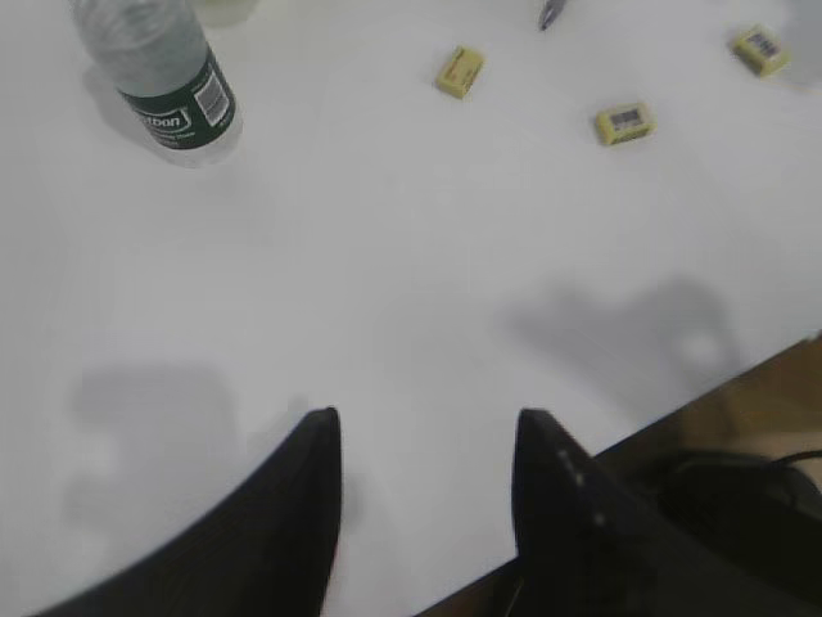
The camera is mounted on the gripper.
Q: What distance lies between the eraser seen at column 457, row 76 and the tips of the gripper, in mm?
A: That's about 351 millimetres.
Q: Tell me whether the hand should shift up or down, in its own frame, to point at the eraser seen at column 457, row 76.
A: In the gripper's frame, the vertical direction toward the eraser seen at column 457, row 76 is up.
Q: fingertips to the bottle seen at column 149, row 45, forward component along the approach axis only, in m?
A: The bottle seen at column 149, row 45 is 0.247 metres ahead.
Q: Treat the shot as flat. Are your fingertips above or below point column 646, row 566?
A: In the shot, the fingertips are above point column 646, row 566.
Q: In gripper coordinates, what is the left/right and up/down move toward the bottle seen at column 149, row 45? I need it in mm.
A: It's 138 millimetres to the left and 70 millimetres up.
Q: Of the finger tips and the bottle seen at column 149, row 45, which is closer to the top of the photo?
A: The bottle seen at column 149, row 45 is nearer the top of the photo than the finger tips.
